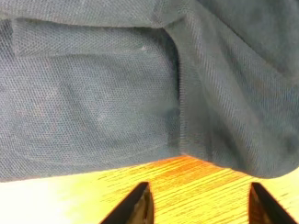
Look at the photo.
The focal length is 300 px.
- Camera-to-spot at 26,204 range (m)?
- 0.187 m
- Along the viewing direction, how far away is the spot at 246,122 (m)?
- 0.167 m
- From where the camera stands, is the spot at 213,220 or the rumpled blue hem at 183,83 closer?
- the rumpled blue hem at 183,83
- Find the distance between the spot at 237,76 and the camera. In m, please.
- 0.169 m
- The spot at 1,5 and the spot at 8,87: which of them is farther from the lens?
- the spot at 8,87
